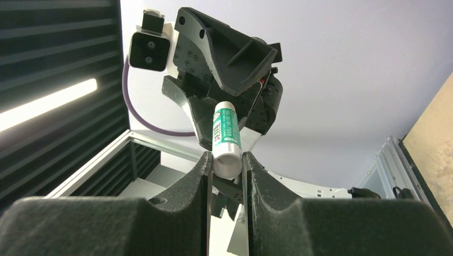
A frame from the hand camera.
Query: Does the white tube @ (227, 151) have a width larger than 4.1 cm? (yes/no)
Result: no
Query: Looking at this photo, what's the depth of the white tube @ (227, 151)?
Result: 14 cm
